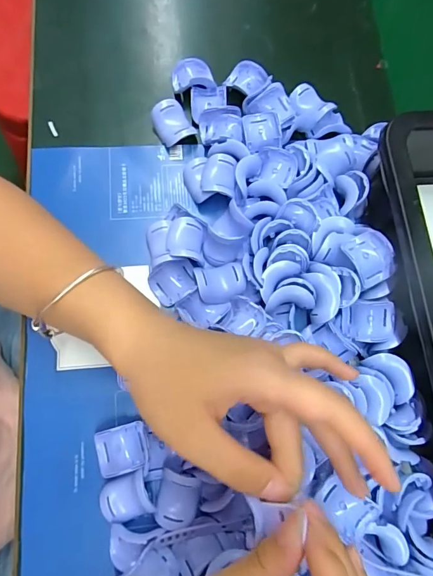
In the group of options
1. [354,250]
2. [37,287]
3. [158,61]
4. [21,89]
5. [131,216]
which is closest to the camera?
[37,287]

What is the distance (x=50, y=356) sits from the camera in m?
0.311

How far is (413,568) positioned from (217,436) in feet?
0.629

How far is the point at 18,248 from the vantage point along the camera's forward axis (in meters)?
0.260

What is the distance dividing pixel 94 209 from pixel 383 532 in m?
0.340

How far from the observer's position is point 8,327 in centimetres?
41.7

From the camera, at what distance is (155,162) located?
349 mm

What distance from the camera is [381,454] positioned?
17.8 centimetres

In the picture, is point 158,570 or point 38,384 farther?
point 38,384

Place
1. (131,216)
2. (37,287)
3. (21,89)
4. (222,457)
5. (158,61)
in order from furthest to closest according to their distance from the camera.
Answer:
(21,89), (158,61), (131,216), (37,287), (222,457)

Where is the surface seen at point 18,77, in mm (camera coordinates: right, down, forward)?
(-325, -346, 658)

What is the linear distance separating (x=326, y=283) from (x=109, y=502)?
215mm

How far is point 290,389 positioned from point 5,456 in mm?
300

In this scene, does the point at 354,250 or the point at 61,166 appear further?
the point at 61,166

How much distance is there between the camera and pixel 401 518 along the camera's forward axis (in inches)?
10.52

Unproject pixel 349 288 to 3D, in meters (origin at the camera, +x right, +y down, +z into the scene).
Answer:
(0.098, 0.000, 0.295)

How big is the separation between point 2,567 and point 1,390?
0.545 feet

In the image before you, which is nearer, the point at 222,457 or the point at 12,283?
the point at 222,457

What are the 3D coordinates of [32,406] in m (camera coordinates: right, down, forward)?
(-0.140, 0.090, 0.309)

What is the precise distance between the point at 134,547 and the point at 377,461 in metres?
0.188

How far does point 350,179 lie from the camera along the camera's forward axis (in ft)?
1.066

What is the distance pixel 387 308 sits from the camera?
11.89 inches

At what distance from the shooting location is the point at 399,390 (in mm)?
287
